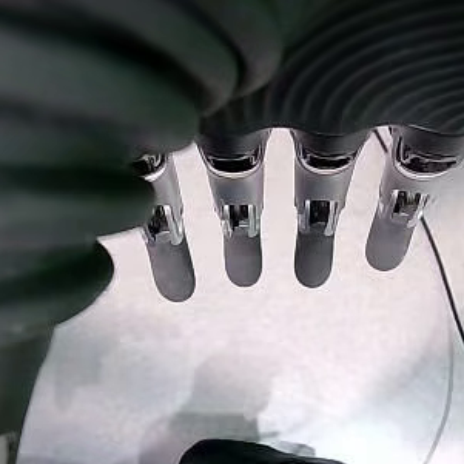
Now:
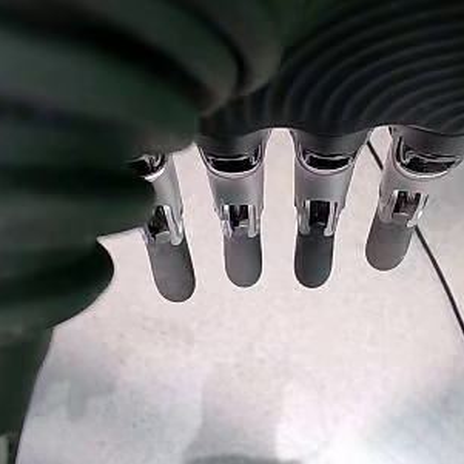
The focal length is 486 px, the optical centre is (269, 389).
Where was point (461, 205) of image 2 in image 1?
[454, 170]
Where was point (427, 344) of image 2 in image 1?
[423, 305]
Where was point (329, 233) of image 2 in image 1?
on the gripper
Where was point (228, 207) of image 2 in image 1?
on the gripper
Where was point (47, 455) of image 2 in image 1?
[64, 419]
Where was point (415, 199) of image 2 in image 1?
on the gripper
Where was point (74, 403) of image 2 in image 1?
[88, 369]
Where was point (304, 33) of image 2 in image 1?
on the gripper
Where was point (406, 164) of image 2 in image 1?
on the gripper
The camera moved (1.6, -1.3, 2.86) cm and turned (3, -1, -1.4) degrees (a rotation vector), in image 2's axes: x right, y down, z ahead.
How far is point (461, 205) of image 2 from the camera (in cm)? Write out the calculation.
Same point in image 1: (454, 170)
Lens distortion: small
With the camera's turn undone = (454, 170) rotated by (-3, 1, 1.4) degrees = (465, 203)
Shift in x = 465 - 461 = 4 px, too small to triangulate
Depth by eye ~ 54.9 cm
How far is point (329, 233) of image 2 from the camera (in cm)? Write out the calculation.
Same point in image 1: it moves with the camera, so can't triangulate
Depth by eye ~ 16.4 cm
